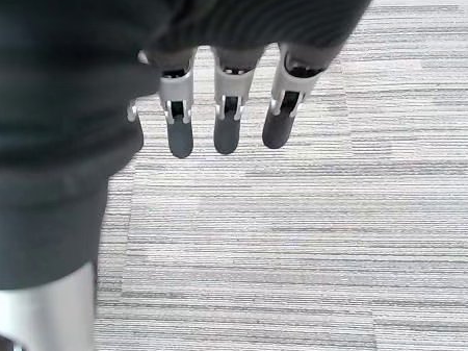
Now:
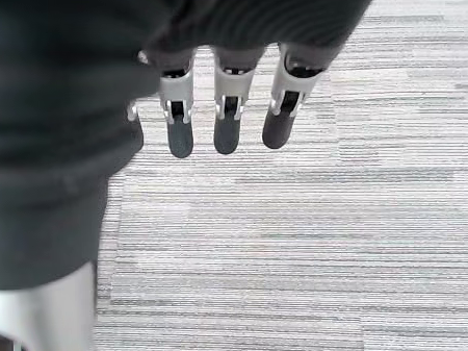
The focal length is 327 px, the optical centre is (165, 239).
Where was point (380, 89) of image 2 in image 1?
[393, 80]
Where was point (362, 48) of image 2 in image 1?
[375, 39]
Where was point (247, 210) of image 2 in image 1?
[257, 204]
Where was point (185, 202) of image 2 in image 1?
[195, 196]
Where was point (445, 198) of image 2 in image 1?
[460, 191]
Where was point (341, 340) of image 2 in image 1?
[353, 334]
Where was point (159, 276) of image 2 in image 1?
[170, 269]
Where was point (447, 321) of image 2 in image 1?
[461, 315]
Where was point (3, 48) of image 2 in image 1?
on the gripper
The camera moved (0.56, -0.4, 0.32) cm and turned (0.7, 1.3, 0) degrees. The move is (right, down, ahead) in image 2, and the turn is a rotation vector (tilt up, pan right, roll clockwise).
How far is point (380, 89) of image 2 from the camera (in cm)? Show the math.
Same point in image 1: (393, 80)
Lens distortion: small
Without the rotation = (393, 80) rotated by (-0.7, -1.3, 0) degrees = (381, 87)
Disparity in y = 87 − 89 = -2 px, too small to triangulate
Depth ≈ 61.7 cm
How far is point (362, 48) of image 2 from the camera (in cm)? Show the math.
Same point in image 1: (375, 39)
Lens distortion: small
Without the rotation = (375, 39) rotated by (-0.7, -1.3, 0) degrees = (363, 47)
Disparity in x = 363 − 362 = 1 px, too small to triangulate
Depth ≈ 64.7 cm
